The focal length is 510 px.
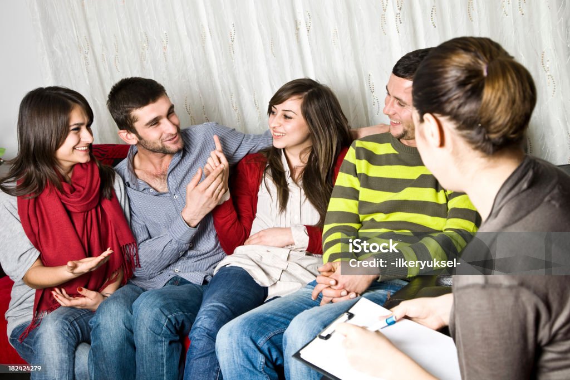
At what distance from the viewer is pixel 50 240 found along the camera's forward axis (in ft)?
6.32

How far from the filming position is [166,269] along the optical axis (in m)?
2.06

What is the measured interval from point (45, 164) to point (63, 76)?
1135mm

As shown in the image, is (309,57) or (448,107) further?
(309,57)

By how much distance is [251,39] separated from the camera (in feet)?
7.86

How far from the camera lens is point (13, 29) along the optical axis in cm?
297

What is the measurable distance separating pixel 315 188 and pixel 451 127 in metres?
1.07

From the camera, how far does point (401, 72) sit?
5.49 feet

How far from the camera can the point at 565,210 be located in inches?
31.9

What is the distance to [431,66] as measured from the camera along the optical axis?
0.89m

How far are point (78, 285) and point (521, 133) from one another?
1684 mm

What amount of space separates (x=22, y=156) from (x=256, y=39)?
1.13 meters

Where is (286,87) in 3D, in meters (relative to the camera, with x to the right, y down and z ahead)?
(0.01, -0.40, 2.01)

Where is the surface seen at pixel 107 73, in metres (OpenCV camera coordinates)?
(-0.96, -0.63, 2.77)

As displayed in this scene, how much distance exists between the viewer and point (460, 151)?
35.1 inches

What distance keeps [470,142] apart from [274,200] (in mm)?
1198

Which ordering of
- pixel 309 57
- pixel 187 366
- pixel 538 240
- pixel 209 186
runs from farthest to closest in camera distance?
pixel 309 57 > pixel 209 186 > pixel 187 366 > pixel 538 240

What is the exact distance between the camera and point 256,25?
237 centimetres

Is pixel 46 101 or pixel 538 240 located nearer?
pixel 538 240

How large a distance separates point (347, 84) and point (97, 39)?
140 cm

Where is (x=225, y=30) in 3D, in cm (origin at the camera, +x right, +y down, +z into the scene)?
(-28, -76, 243)

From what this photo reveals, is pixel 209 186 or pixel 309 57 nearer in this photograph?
pixel 209 186

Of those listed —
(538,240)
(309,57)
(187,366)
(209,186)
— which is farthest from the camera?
(309,57)
